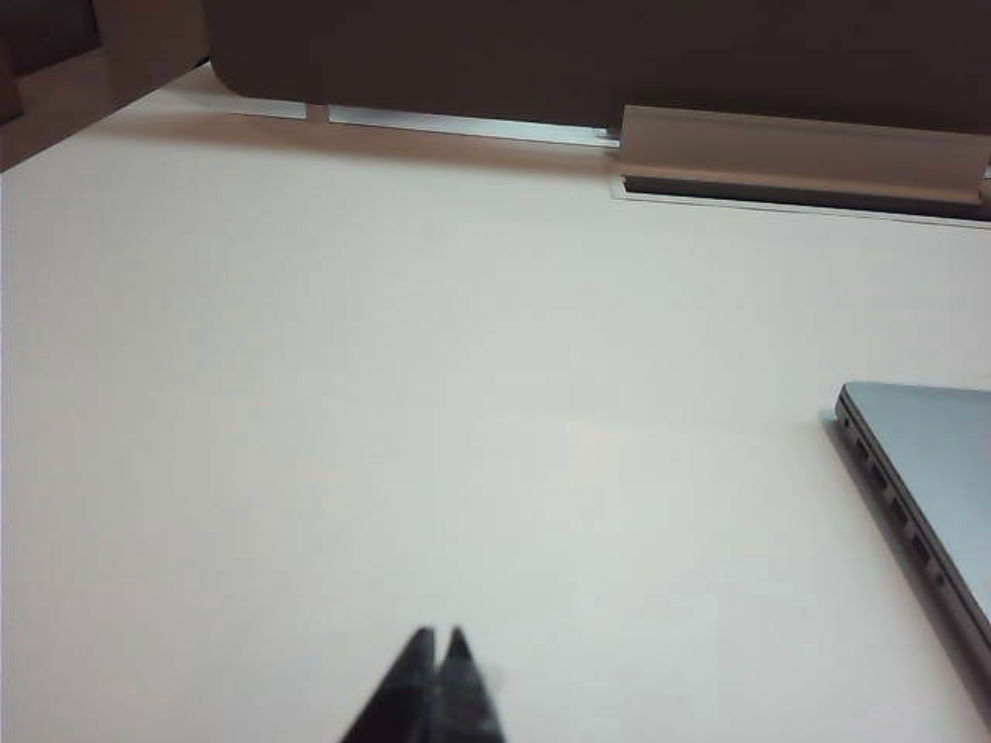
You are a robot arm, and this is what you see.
Estimate the distance between the camera and the laptop located at (x=920, y=440). Give it in inches. Roughly is fine.
13 inches
Relative to my fingertips, how far to the side is the laptop located at (x=920, y=440)? Give it in inches. Roughly is fine.
right 8 inches
